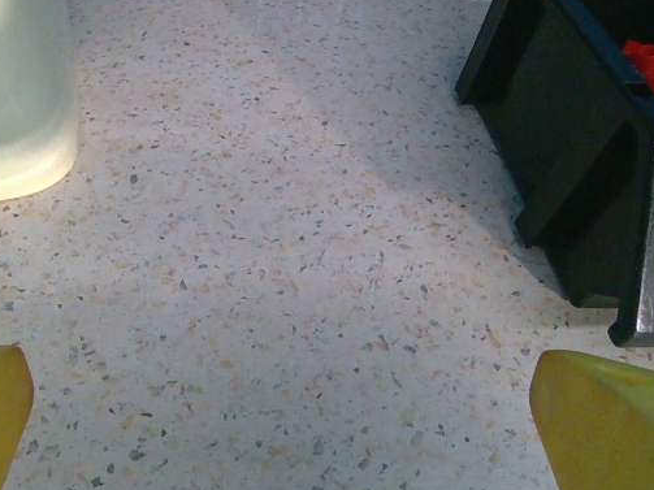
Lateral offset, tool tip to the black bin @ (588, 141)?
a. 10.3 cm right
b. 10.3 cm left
a
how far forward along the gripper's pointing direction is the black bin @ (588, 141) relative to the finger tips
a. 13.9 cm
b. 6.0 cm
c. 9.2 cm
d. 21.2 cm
c
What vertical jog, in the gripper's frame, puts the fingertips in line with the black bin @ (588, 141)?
1.2 cm up.
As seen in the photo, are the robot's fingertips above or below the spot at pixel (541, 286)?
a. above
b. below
b
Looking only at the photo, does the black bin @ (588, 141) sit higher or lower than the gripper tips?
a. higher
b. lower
a
